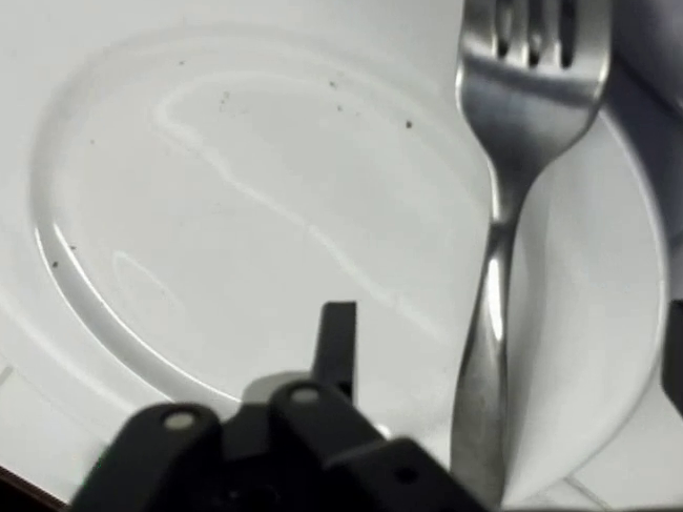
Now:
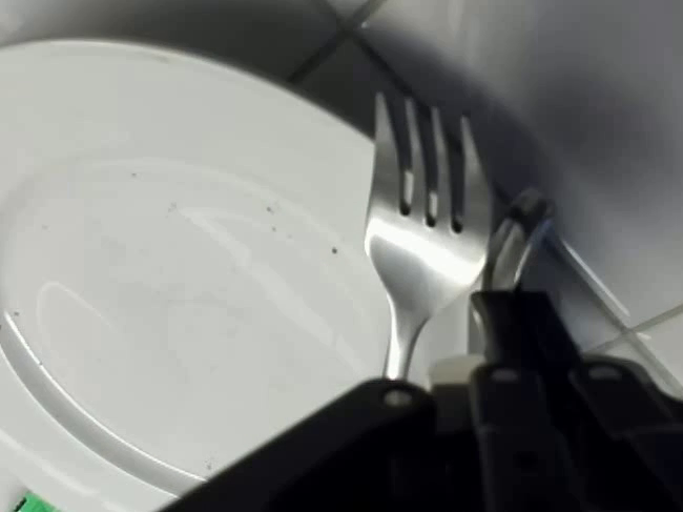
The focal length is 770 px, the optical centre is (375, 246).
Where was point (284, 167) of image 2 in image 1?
[349, 21]
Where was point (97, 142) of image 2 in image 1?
[139, 22]
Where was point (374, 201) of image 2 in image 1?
[465, 42]
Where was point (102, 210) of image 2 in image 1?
[151, 113]
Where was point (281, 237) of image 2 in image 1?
[348, 117]
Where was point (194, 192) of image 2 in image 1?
[250, 76]
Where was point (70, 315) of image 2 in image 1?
[129, 243]
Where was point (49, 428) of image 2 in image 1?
[118, 371]
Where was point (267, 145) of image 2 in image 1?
out of view
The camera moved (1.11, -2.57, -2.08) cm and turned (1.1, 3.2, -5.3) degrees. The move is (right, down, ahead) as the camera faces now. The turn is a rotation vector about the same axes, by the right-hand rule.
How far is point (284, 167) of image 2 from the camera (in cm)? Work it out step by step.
Same point in image 1: (349, 21)
Lens distortion: small
Without the rotation = (349, 21) rotated by (-1.1, -3.2, 5.3) degrees = (326, 33)
Shift in y = 33 − 167 = -134 px
Pixels from centre = 33 − 246 = -213 px
Depth = (focal length × move down − pixels from centre × move ahead) ÷ shift = (770 × (-2.57) − (-213) × (-2.08)) ÷ (-134) = (-1978.9 − 443.04) ÷ (-134) = -2421.94 ÷ (-134) = 18.1 cm
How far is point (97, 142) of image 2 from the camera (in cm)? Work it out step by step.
Same point in image 1: (139, 22)
Lens distortion: small
Without the rotation = (139, 22) rotated by (-1.1, -3.2, 5.3) degrees = (114, 11)
Shift in y = 11 − 142 = -131 px
Pixels from centre = 11 − 246 = -235 px
Depth = (focal length × move down − pixels from centre × move ahead) ÷ shift = (770 × (-2.57) − (-235) × (-2.08)) ÷ (-131) = (-1978.9 − 488.8) ÷ (-131) = -2467.7 ÷ (-131) = 18.8 cm
